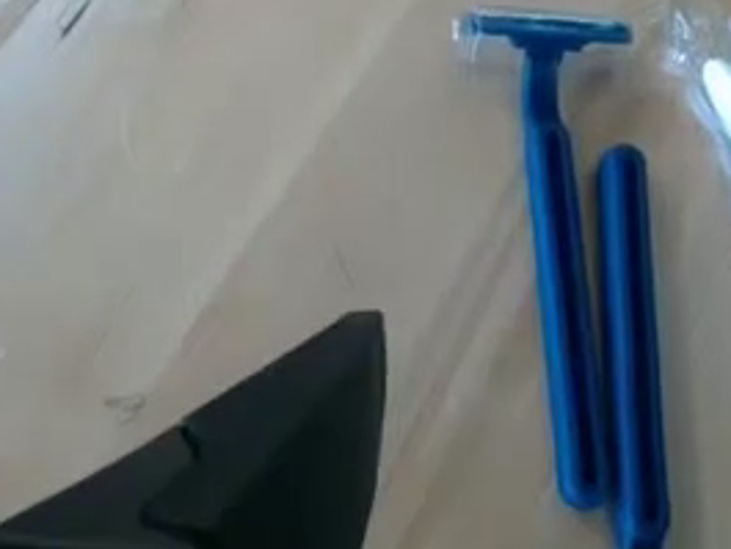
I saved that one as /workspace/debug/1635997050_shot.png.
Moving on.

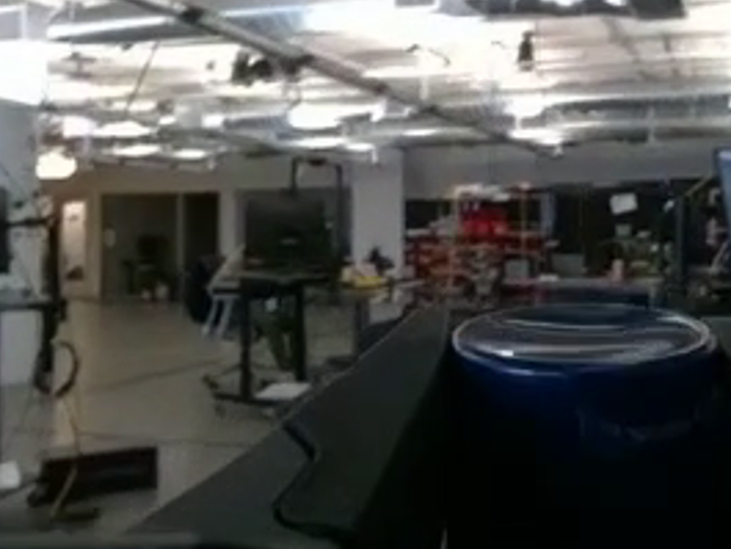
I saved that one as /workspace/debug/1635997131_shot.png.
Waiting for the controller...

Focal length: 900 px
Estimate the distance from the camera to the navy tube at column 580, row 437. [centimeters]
8.9 centimetres
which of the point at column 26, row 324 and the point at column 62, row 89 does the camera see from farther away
The point at column 62, row 89
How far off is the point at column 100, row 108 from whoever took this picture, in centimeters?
630.9 centimetres
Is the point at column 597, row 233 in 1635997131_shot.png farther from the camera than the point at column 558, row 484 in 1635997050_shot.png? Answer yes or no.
Yes
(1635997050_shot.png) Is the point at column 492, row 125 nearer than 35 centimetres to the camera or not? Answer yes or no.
Yes
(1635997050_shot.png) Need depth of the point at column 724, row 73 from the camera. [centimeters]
20.8 centimetres
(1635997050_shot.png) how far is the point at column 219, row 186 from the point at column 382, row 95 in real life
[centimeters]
4.6 centimetres
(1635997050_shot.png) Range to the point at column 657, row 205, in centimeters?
20.4 centimetres
